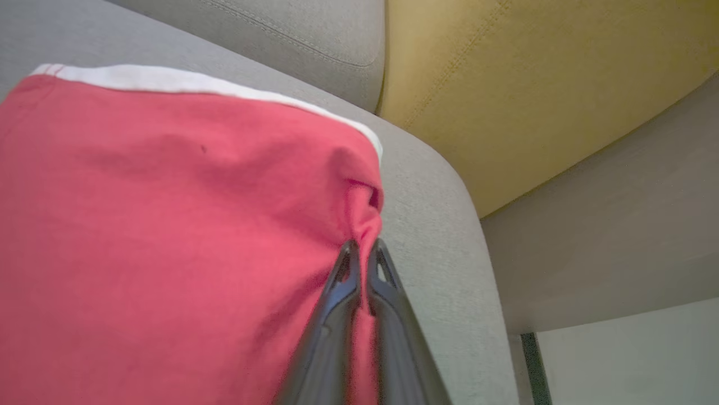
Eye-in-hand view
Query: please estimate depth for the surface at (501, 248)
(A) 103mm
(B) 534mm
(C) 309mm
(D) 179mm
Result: B
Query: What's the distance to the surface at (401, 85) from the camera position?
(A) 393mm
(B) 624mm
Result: A
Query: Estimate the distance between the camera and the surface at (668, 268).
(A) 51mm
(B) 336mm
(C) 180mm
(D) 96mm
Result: B
